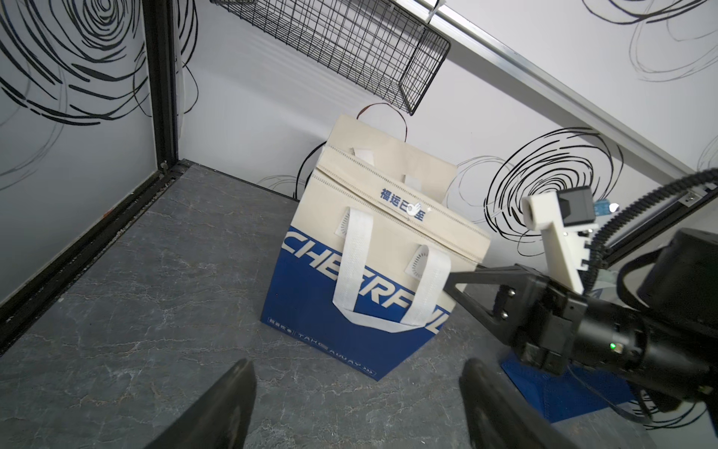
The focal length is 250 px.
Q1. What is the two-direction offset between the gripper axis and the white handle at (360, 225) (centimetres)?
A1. 0.4 cm to the right; 2.2 cm down

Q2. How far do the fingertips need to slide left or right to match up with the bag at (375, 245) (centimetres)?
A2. 1.9 cm to the right

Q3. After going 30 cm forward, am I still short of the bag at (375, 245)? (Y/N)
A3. N

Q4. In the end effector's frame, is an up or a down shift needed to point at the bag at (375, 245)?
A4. down

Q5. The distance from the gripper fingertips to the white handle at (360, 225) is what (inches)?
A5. 6.3 in

